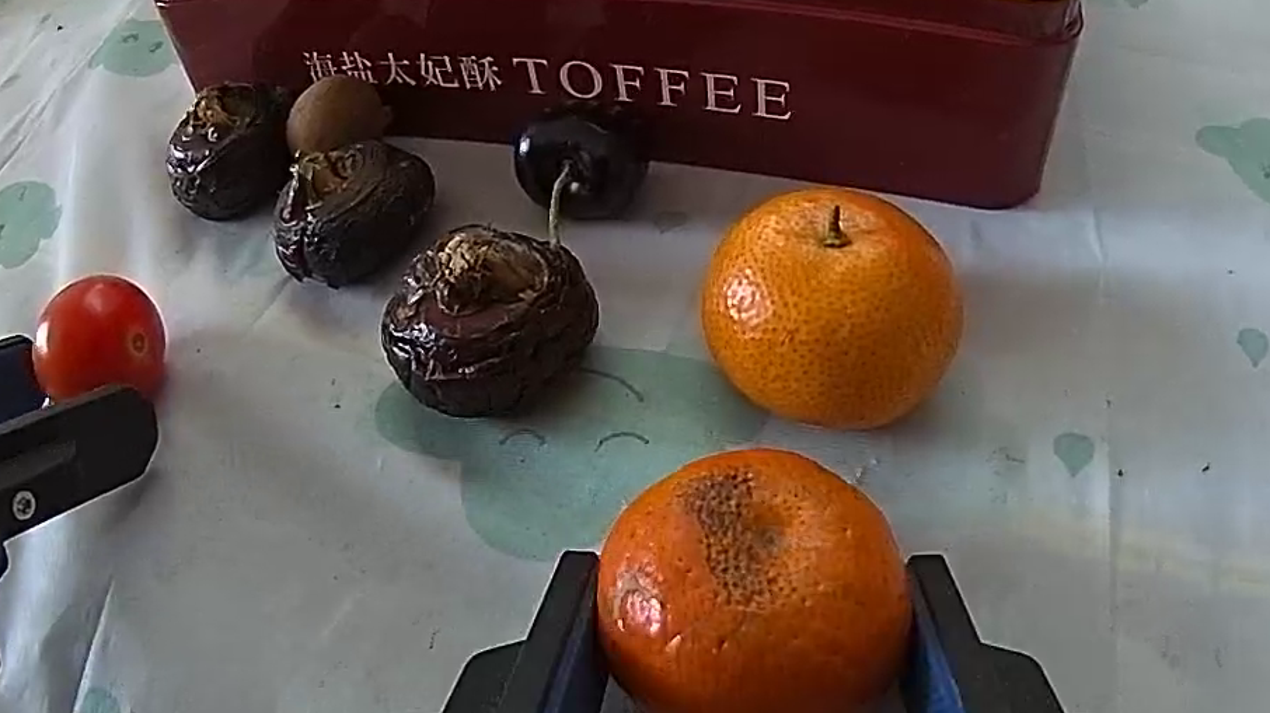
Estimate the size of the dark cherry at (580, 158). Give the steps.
True span ≈ 2.3 cm
Opposite edges: (580, 105), (580, 219)
Span in the image = 219 - 105 = 114 px
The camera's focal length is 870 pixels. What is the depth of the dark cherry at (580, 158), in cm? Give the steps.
Distance from the camera = focal length * true span / span in the image = 870 * 2.3 / 114 = 17.6 cm
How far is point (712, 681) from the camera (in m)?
0.094
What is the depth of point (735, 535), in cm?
10.1
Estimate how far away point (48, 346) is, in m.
0.133
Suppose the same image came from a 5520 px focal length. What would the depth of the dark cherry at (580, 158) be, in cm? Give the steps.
Distance from the camera = focal length * true span / span in the image = 5520 * 2.3 / 114 = 111.4 cm
